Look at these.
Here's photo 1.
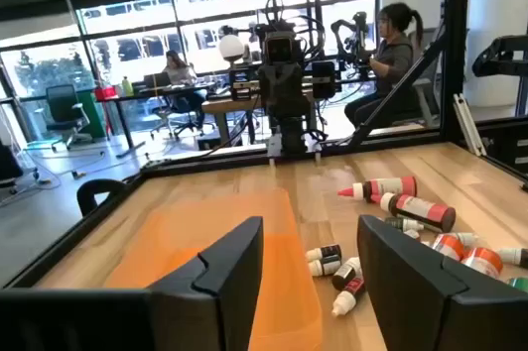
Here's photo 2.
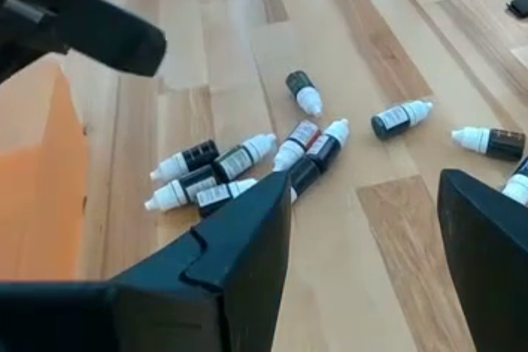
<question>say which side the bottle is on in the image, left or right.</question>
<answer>right</answer>
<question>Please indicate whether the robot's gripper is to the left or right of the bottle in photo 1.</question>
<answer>left</answer>
